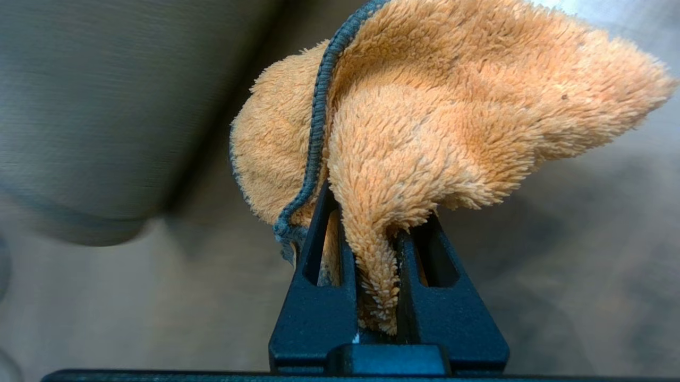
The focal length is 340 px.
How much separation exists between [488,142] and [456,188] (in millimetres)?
14

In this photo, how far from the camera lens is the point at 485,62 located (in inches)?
3.44

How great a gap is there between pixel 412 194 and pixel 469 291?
26 millimetres

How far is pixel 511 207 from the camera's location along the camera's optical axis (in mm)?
154

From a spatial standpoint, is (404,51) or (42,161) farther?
(42,161)

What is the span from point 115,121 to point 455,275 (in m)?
0.178

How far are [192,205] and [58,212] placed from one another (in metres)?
0.091

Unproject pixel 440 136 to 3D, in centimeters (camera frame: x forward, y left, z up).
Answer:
(8.7, -2.6, 1.5)

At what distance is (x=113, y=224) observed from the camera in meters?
0.239

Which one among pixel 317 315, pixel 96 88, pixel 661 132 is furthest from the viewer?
pixel 96 88

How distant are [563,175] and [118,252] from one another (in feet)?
1.376

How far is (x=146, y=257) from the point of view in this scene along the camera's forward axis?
34.0cm

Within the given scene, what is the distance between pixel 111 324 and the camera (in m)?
0.396

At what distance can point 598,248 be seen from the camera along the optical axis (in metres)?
0.136

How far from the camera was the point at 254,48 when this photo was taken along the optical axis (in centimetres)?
20.1

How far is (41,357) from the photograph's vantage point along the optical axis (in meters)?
0.543

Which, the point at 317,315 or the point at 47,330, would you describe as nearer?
the point at 317,315

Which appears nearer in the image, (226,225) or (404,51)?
(404,51)

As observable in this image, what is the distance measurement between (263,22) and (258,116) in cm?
9.5

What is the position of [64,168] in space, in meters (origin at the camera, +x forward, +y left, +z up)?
(0.187, 0.152, 0.013)

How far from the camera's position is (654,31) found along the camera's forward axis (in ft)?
0.412

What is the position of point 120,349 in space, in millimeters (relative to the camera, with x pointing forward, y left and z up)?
(387, 250, -179)

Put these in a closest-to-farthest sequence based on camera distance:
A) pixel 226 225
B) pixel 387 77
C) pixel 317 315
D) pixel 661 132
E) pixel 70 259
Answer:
pixel 317 315 < pixel 387 77 < pixel 661 132 < pixel 226 225 < pixel 70 259
